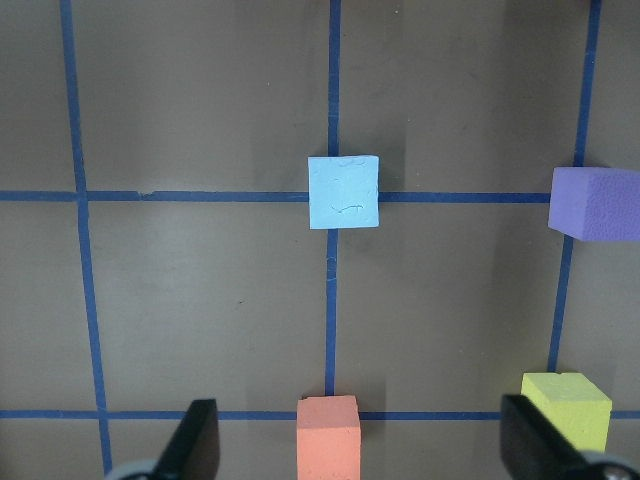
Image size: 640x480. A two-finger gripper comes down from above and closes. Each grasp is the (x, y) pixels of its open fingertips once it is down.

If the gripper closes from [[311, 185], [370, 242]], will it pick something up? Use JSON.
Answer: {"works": false, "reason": "finger_hits_object"}

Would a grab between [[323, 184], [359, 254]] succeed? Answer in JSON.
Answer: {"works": false, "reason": "finger_hits_object"}

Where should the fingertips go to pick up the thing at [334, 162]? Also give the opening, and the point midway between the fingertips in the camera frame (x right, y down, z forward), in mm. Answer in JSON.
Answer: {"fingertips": [[298, 189], [385, 188]], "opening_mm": 79, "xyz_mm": [18, -47, 423]}

